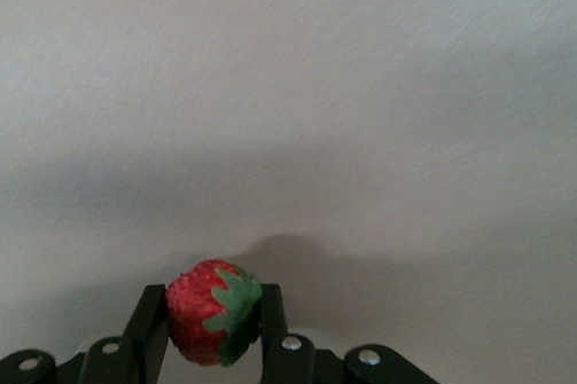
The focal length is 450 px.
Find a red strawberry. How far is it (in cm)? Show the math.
Pixel: (211, 299)
Opposite edges: (213, 259), (213, 363)
Size in the image = 363 − 259 = 104 px
Actual size ≈ 3.1 cm
Distance = focal length × actual size ÷ size in the image = 450 × 3.1 ÷ 104 = 13.4 cm
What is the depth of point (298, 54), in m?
0.168
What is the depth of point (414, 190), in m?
0.163
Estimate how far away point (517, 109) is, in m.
0.153
